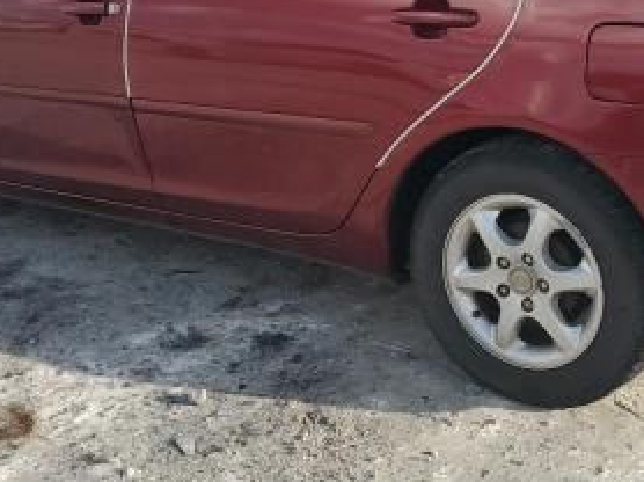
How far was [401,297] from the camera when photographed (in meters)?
3.97

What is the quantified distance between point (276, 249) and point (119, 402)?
24.6 inches

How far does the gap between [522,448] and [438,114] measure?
2.78ft

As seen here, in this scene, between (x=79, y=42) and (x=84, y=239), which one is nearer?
(x=79, y=42)

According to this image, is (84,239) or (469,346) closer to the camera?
(469,346)

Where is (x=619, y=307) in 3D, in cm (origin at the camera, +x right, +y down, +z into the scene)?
(72, 16, 294)

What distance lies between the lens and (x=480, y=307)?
3245 mm

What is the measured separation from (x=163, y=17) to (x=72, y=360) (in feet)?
3.36

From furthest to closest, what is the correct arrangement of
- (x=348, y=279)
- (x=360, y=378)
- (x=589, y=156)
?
(x=348, y=279) → (x=360, y=378) → (x=589, y=156)

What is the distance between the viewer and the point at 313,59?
326 centimetres

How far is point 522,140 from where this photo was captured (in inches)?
118

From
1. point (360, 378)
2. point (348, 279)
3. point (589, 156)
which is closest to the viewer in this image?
point (589, 156)

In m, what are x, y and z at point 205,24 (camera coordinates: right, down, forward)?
(-0.33, -0.61, 3.49)

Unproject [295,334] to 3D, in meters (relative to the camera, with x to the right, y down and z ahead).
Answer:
(-0.08, 0.28, 3.75)

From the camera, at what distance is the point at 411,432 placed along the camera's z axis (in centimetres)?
318

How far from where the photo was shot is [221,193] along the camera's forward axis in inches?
145

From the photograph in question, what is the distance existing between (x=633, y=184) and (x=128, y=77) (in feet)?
5.37

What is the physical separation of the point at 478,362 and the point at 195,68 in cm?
115

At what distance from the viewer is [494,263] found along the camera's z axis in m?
3.14

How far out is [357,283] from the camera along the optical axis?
4.10 m

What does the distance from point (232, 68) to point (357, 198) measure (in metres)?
0.52

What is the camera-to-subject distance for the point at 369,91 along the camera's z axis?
3170 millimetres
